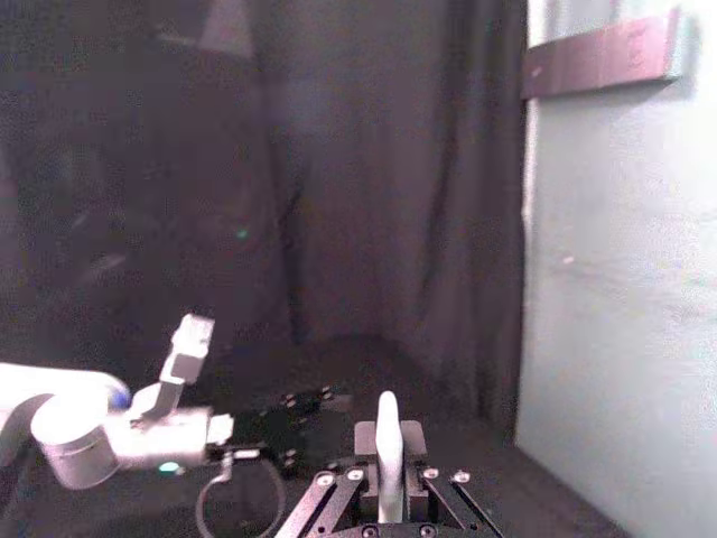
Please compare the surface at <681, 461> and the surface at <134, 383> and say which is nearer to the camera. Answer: the surface at <681, 461>
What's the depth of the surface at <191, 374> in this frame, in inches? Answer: approx. 14.6 in
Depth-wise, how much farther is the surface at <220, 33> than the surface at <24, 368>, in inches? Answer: approx. 10.6 in
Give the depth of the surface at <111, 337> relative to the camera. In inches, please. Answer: approx. 32.6 in
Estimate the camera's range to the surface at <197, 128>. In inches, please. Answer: approx. 30.0 in
